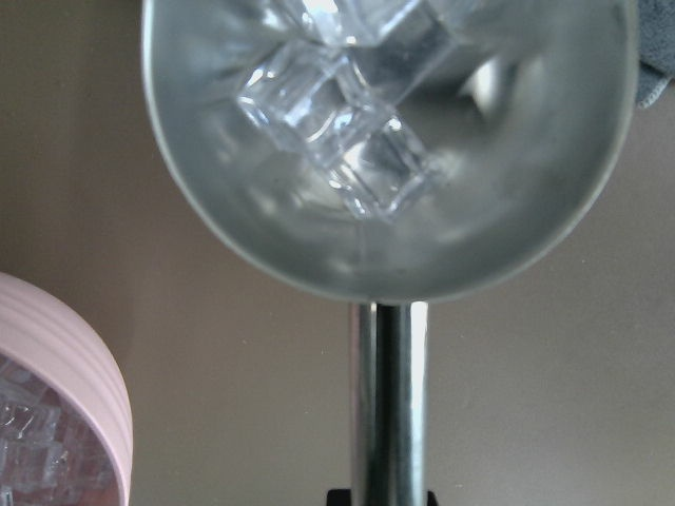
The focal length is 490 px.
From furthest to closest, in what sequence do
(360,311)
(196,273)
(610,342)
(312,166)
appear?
(610,342)
(196,273)
(312,166)
(360,311)

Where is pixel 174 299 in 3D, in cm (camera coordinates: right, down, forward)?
(-9.8, 2.9, 29.2)

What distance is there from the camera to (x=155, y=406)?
324 mm

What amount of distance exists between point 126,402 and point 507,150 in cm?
23.6

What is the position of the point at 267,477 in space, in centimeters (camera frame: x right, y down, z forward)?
(-5.3, 16.6, 35.9)

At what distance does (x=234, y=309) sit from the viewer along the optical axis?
0.30 meters

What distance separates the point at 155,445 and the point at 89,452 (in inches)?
2.66

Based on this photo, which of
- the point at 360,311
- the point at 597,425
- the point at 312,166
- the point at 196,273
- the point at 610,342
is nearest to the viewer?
the point at 360,311

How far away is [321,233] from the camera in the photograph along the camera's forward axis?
0.10 meters

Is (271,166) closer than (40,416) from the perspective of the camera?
Yes

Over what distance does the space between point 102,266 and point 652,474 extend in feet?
1.45

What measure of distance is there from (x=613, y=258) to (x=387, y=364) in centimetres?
28.5

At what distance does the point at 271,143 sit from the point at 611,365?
0.34 metres

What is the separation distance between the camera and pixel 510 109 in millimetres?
100

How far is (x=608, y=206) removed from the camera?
0.952 feet

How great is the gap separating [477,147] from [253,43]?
0.161 feet

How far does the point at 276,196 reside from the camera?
99 mm

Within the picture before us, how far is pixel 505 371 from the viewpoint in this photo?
33.6 cm

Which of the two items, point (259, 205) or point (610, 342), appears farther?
point (610, 342)

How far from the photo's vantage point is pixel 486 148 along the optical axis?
0.10 m

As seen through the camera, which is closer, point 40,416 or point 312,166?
point 312,166

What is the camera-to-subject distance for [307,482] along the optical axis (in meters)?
0.36

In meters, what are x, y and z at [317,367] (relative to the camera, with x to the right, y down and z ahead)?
(-0.014, 0.076, 0.321)
